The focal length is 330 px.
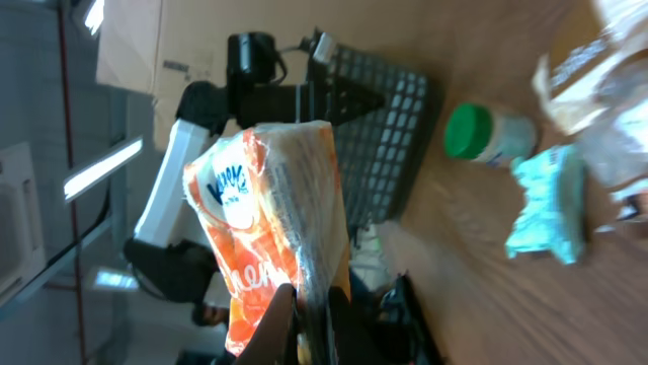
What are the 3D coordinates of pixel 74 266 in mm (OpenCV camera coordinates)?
(-2661, 915, 3508)

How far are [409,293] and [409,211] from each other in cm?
16.6

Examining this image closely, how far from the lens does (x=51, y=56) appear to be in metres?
2.855

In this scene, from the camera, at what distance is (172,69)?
0.869m

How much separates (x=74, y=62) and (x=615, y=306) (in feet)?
12.713

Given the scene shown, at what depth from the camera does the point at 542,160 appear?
1.088 feet

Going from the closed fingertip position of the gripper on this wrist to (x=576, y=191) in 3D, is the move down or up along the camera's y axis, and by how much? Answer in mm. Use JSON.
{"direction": "up", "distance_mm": 26}

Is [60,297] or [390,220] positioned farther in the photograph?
[60,297]

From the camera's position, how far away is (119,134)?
10.901 ft

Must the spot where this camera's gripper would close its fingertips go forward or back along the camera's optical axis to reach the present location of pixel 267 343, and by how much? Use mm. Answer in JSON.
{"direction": "back", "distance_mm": 33}

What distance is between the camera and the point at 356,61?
1.934ft

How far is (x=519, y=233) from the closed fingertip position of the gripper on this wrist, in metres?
0.306

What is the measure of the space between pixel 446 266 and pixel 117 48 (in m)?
0.933

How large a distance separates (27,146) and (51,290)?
4.936 feet

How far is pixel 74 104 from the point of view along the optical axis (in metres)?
3.115

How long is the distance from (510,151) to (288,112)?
11.21 inches

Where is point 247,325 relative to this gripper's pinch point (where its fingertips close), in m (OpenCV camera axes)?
(-0.029, 0.022, 0.033)

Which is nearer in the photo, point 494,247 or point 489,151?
point 489,151

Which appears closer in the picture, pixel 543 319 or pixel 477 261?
pixel 543 319

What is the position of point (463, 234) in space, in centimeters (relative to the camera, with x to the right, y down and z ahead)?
(20.9, 7.8, 48.1)

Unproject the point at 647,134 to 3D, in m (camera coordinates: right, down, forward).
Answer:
(0.210, -0.030, 0.210)

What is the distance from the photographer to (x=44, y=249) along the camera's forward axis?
3102 millimetres

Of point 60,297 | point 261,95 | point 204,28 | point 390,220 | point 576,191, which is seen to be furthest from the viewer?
point 60,297

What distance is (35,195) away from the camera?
9.644 feet

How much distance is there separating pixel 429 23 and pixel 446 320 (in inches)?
26.12

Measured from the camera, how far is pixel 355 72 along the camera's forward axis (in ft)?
1.949

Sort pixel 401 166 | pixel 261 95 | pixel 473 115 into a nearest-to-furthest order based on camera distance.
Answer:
pixel 473 115, pixel 261 95, pixel 401 166
